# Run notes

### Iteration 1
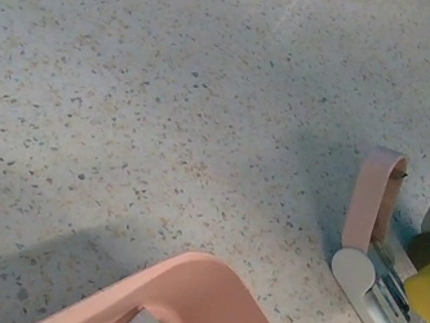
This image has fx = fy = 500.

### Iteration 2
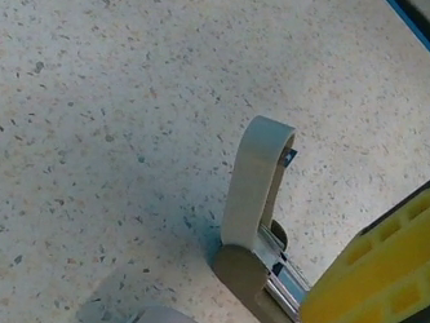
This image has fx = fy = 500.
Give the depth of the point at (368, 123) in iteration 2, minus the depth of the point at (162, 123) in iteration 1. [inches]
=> 4.2
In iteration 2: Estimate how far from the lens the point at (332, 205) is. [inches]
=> 12.0
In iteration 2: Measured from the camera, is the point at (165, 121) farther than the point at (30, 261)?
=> Yes.
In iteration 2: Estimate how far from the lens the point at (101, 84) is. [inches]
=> 9.6
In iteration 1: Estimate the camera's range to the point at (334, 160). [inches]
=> 13.4
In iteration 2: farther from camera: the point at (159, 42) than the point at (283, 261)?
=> Yes.
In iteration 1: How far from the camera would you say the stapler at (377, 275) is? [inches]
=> 10.7
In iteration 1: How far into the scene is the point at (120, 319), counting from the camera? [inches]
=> 8.0
